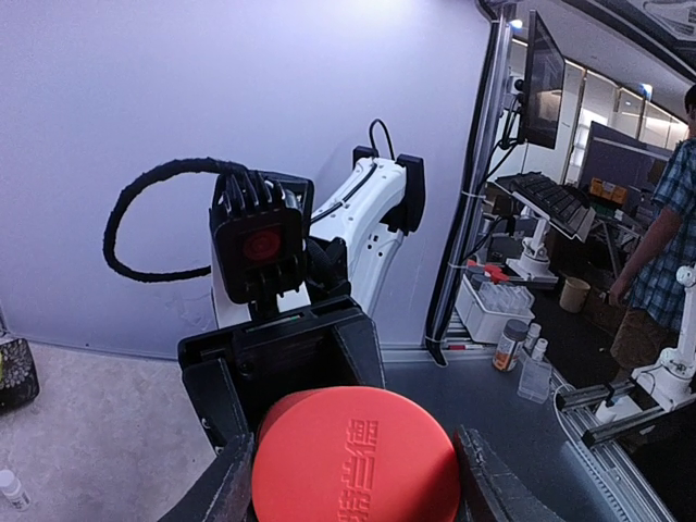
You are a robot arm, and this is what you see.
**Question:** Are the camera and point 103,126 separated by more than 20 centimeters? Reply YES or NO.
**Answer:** YES

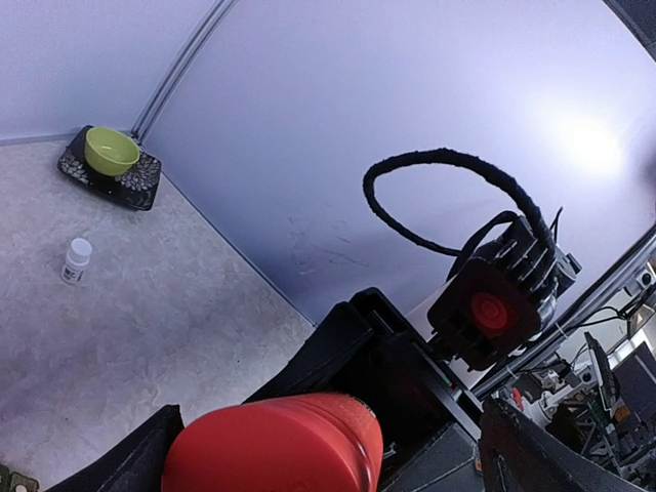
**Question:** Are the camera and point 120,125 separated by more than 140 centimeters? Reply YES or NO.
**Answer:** NO

